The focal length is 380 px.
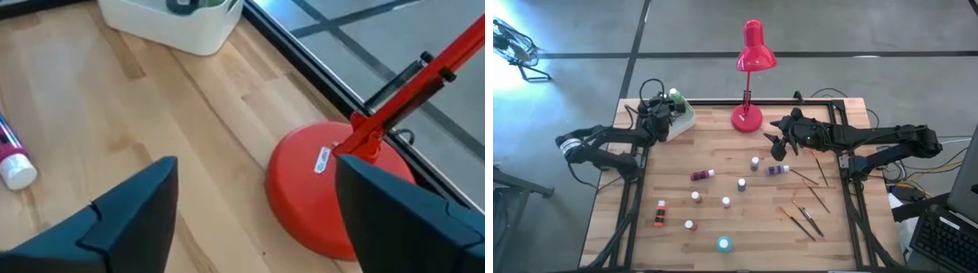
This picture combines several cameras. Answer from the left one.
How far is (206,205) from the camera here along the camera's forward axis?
36.9cm

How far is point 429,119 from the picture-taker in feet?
5.455

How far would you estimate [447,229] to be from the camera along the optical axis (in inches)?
2.61

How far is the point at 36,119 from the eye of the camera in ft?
1.359

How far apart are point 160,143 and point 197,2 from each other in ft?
0.796

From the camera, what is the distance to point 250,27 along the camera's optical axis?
0.559 meters

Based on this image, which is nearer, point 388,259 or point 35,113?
point 388,259

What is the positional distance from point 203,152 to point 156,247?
0.324 m

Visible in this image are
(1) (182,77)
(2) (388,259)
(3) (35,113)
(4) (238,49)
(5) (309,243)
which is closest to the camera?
(2) (388,259)

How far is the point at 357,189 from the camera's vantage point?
9.5 cm

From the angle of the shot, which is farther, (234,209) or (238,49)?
(238,49)

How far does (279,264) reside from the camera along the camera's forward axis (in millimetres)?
341

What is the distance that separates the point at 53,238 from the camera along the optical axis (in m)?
0.062

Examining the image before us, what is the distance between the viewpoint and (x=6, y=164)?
0.343 metres

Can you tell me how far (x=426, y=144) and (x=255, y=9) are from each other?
1.265 meters

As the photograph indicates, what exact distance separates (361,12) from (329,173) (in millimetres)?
2028

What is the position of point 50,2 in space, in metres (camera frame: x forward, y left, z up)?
(0.542, 0.287, 0.199)

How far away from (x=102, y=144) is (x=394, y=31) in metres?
2.019

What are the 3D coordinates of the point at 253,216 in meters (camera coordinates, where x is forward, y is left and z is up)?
(0.367, -0.010, -0.075)

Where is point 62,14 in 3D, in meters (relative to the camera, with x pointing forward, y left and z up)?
(0.541, 0.268, 0.181)

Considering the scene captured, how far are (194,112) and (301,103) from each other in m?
0.131

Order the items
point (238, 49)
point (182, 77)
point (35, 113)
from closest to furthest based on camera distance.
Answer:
point (35, 113) < point (182, 77) < point (238, 49)

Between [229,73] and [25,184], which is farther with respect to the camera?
[229,73]
